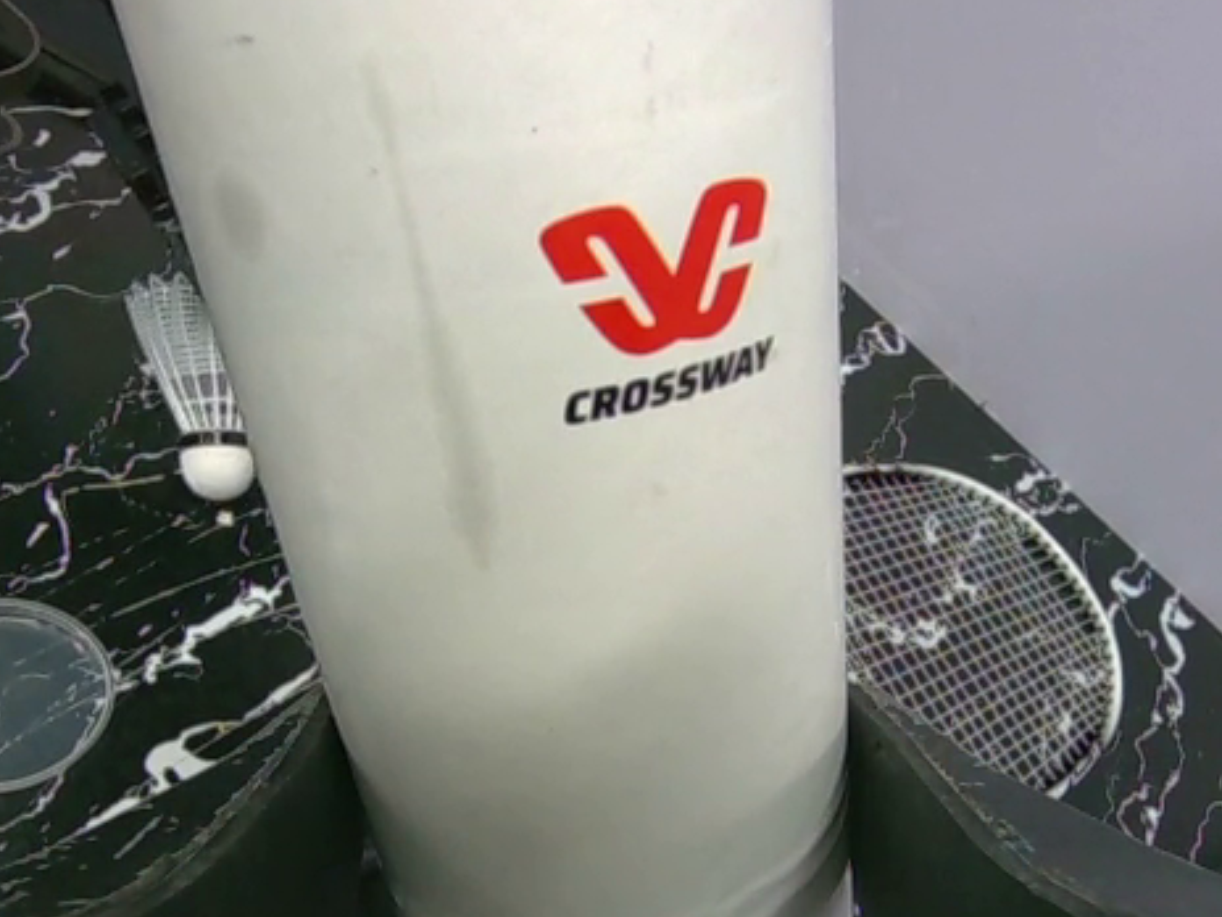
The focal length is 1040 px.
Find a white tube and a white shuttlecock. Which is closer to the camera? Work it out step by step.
White tube: at (543, 412), depth ≈ 8.5 cm
White shuttlecock: at (169, 312), depth ≈ 38.5 cm
Depths: 8.5 < 38.5
Closer to the camera: white tube
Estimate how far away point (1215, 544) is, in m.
0.642
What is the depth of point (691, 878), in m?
0.112
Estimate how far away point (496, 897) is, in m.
0.112
